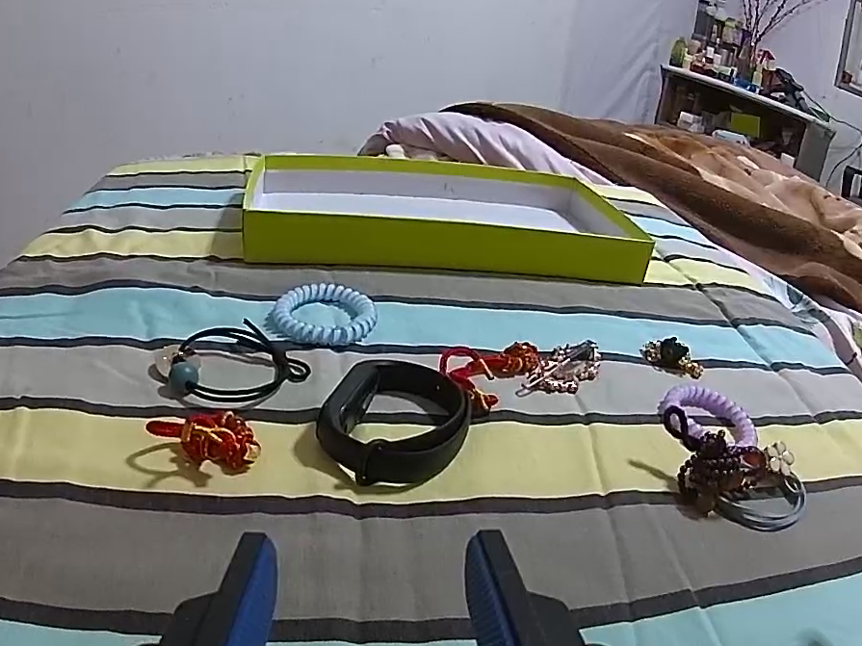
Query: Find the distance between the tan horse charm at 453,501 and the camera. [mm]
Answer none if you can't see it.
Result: none
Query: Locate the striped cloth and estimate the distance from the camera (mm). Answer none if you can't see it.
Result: 87,533, 178 millimeters
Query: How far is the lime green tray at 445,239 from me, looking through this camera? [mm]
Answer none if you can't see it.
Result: 352 millimeters
